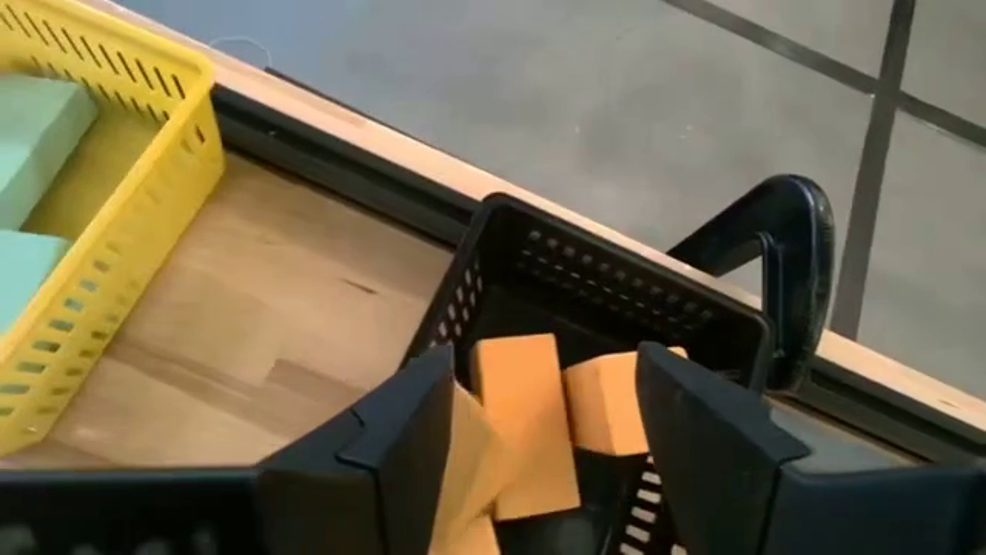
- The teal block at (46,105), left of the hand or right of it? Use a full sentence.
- Compared with the jaws, the teal block at (46,105) is off to the left.
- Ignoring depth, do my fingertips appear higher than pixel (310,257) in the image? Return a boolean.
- False.
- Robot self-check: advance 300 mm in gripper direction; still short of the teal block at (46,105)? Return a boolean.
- False
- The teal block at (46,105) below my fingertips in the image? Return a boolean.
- False.
